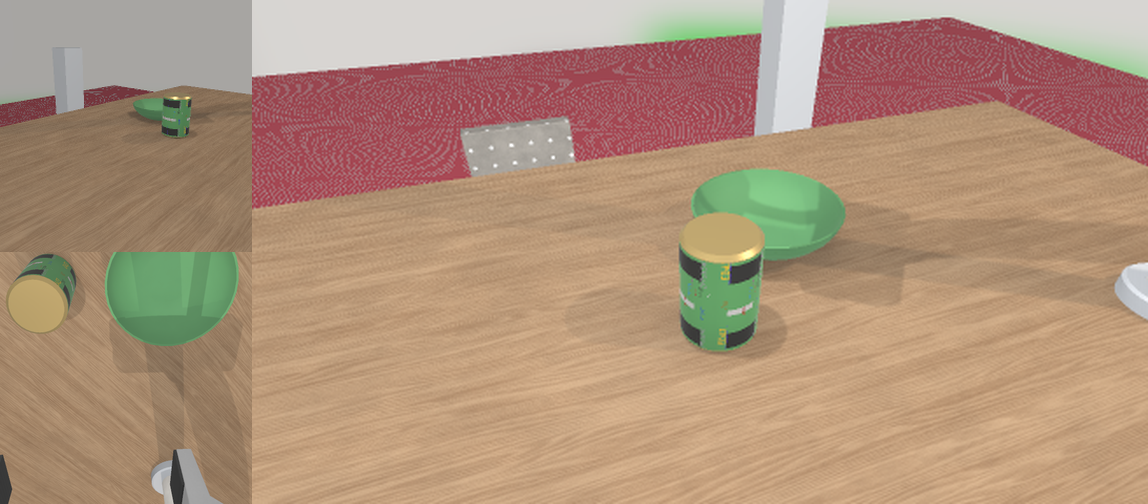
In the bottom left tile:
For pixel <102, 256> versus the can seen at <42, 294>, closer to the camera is the can seen at <42, 294>.
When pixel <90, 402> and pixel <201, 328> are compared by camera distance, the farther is pixel <90, 402>.
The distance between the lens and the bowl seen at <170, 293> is 511 mm.
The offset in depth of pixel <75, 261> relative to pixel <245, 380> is -118 mm.
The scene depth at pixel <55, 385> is 599 mm.
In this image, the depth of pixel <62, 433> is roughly 661 mm.
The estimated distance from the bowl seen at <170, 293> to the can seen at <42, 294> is 200 mm.
